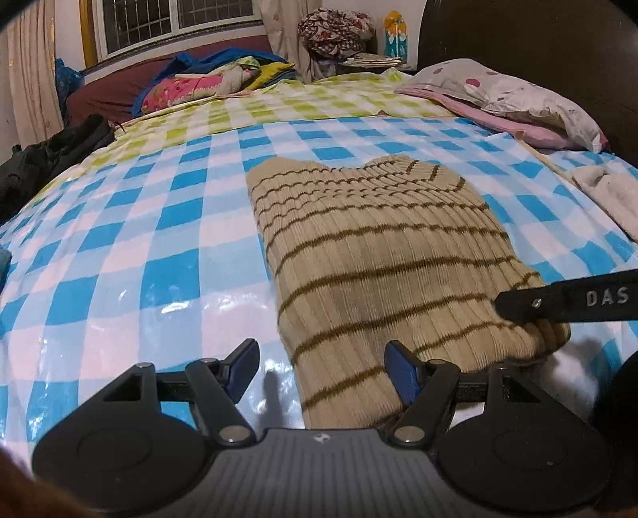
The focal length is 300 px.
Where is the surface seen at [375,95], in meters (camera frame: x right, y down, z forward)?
(0.171, -0.585, 0.821)

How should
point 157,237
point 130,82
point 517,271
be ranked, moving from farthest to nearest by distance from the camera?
point 130,82 → point 157,237 → point 517,271

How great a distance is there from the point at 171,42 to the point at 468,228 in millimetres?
2380

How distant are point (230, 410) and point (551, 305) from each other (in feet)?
0.472

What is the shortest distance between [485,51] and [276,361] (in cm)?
134.6

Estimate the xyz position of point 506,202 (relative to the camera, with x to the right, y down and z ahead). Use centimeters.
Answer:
(23.2, -9.4, 31.5)

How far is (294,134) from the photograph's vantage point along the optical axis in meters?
0.519

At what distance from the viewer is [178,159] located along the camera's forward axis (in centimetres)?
46.7

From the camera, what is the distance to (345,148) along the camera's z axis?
0.452 m

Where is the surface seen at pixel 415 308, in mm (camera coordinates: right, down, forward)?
(51, 17, 156)

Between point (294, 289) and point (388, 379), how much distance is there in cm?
6.7

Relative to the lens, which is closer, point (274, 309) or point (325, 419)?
point (325, 419)

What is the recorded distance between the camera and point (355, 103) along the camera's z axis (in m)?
0.717

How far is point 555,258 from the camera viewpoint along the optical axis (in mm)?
248

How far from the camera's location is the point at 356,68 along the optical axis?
1.376m

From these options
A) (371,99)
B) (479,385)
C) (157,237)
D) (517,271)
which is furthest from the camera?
(371,99)

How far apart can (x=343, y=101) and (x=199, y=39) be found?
167.9 cm

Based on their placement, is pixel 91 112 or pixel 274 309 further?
pixel 91 112

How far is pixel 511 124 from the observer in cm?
54.4

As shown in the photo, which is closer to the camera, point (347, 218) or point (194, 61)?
point (347, 218)

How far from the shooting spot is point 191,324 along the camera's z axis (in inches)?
7.90

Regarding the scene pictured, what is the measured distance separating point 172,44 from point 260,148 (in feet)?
6.516

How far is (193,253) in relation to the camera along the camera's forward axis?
0.828ft
